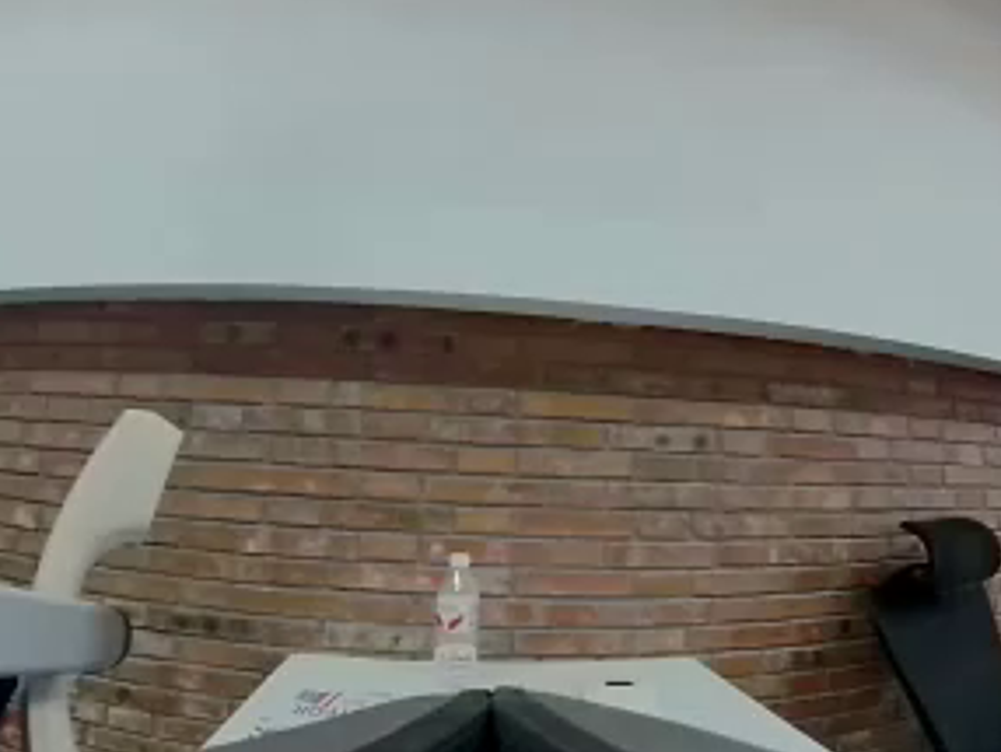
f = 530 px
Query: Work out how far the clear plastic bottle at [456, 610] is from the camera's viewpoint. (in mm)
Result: From where the picture was taken, the clear plastic bottle at [456, 610] is about 834 millimetres away.
